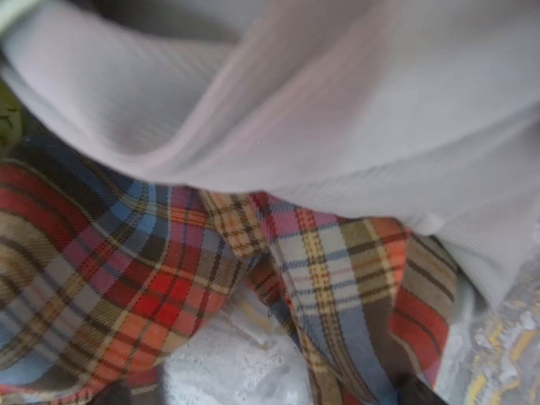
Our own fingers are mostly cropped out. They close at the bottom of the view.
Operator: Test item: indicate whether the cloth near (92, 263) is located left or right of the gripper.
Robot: Left
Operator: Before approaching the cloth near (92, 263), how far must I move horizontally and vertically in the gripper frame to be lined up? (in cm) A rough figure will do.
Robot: Left 6 centimeters and up 4 centimeters
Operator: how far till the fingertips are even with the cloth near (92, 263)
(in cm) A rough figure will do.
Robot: Around 2 centimeters
